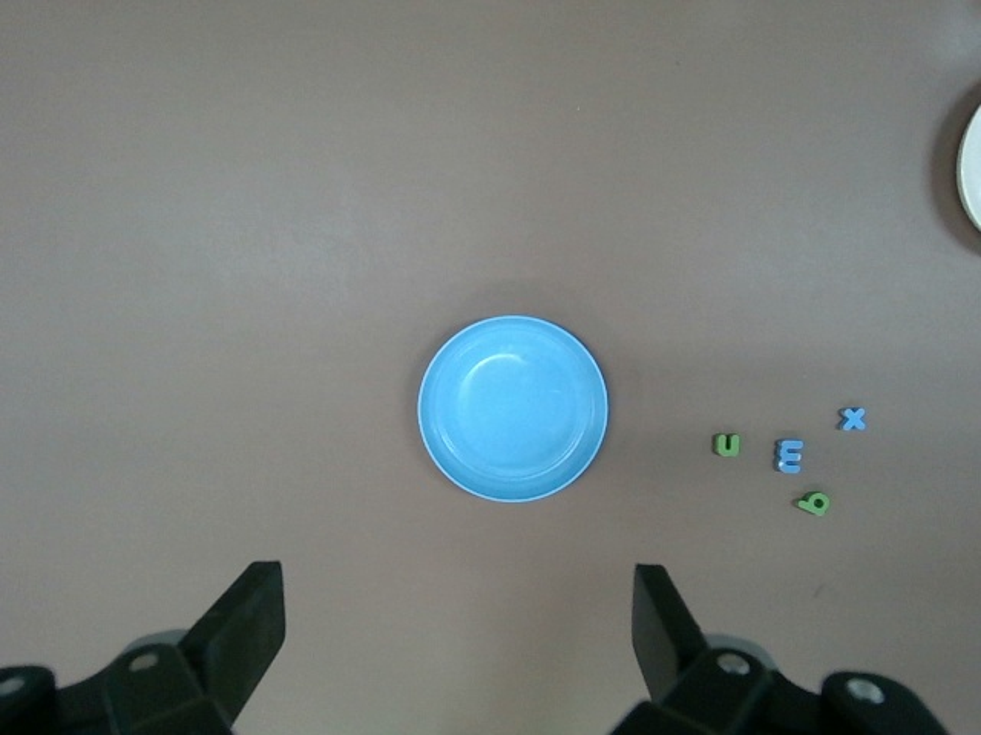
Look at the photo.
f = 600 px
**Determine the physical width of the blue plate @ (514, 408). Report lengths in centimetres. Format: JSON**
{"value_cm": 20}

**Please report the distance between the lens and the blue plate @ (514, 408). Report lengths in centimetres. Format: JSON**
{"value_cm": 65}

